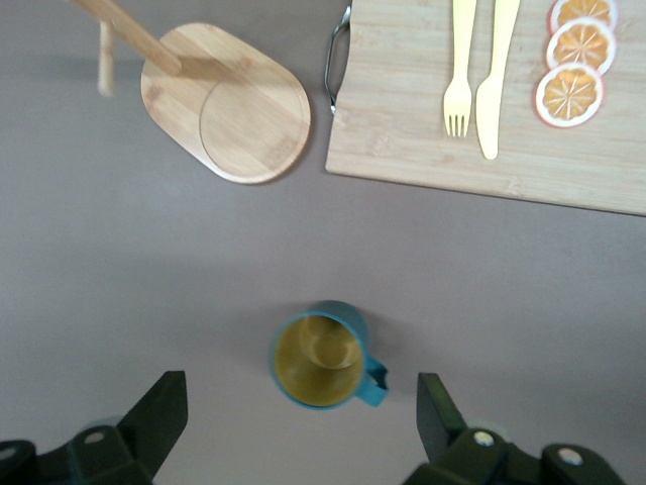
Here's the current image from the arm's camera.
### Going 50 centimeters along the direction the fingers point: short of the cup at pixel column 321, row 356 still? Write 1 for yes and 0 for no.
0

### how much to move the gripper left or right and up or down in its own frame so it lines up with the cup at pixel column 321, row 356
right 0.5 centimeters, down 6.9 centimeters

